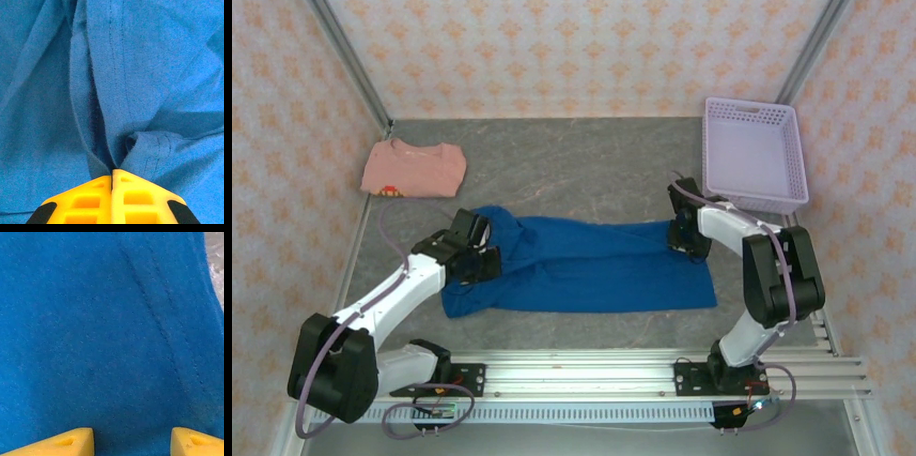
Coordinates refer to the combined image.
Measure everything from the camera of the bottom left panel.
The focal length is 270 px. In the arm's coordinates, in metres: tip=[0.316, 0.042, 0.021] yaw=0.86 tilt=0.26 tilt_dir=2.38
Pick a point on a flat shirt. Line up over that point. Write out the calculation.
Flat shirt: pixel (47, 314)
Going straight down, the gripper lands at: (132, 435)
Gap right in the image: about -0.027 m
Gap up in the image: about 0.044 m
Image right, in the arm's axes = (cos(yaw), sin(yaw)) = (cos(0.86), sin(0.86)) = (0.652, 0.758)
Image up, in the arm's axes = (-sin(yaw), cos(yaw)) = (-0.758, 0.652)
Move = gap right * image right + gap up * image up = -0.027 * (0.652, 0.758) + 0.044 * (-0.758, 0.652) = (-0.051, 0.008) m
Goal = tip + move = (0.316, 0.042) + (-0.051, 0.008) = (0.265, 0.050) m
Length of the move = sqrt((-0.051)^2 + 0.008^2) = 0.052 m
Lined up already (within 0.02 m)? 0.052 >= 0.02, so no
